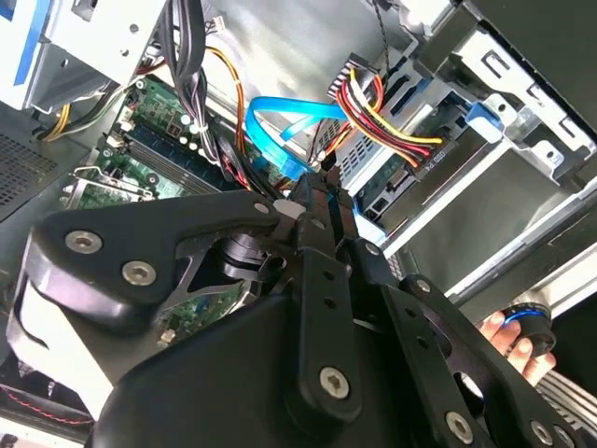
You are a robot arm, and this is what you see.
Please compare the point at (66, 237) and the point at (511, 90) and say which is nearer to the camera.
point at (66, 237)
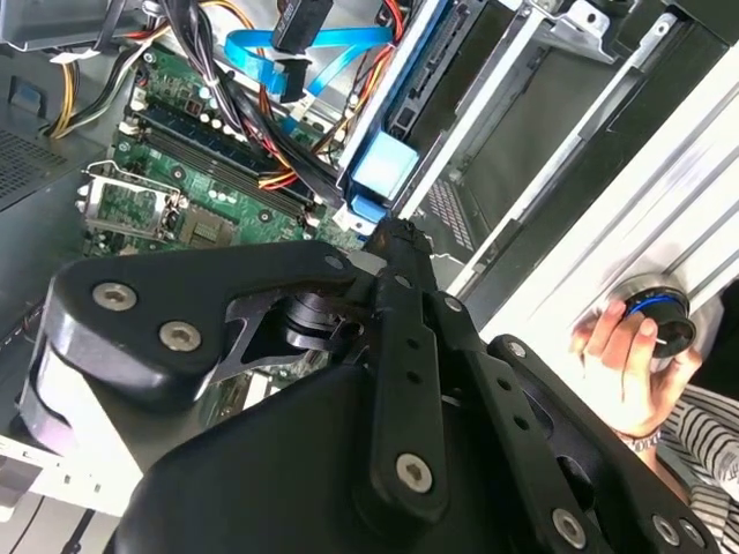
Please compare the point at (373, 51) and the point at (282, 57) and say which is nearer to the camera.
point at (282, 57)
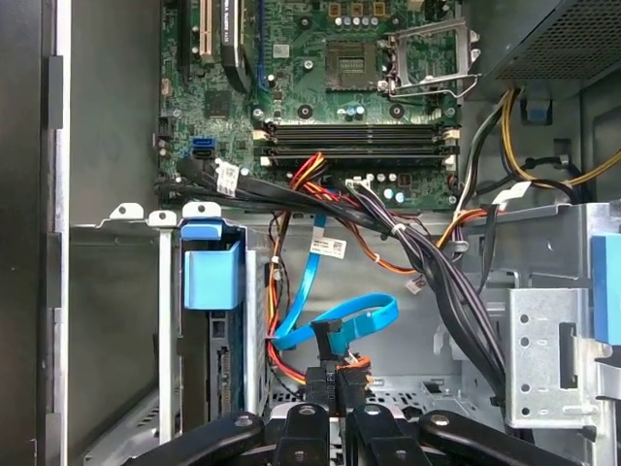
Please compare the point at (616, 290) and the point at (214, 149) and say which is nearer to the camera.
point at (616, 290)
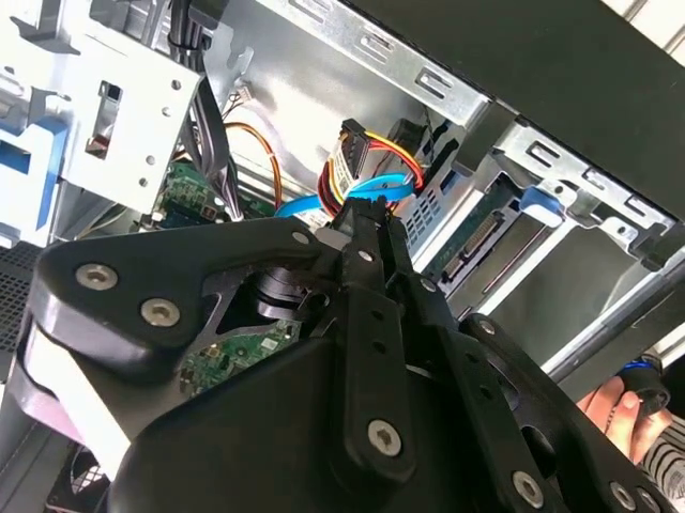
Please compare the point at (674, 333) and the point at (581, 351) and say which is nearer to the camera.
point at (581, 351)
